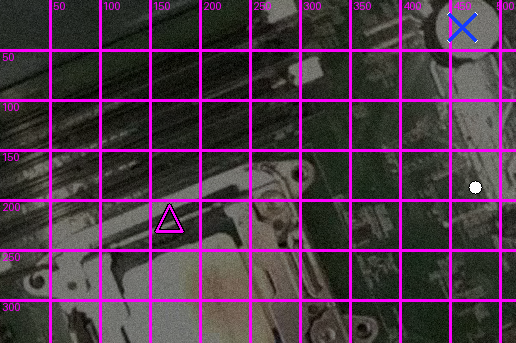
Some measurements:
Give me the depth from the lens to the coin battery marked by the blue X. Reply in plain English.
I'd estimate 8.5 in.
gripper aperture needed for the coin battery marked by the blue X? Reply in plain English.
About 0.9 in across.
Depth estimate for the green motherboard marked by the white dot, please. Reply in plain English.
8.8 in from the camera.
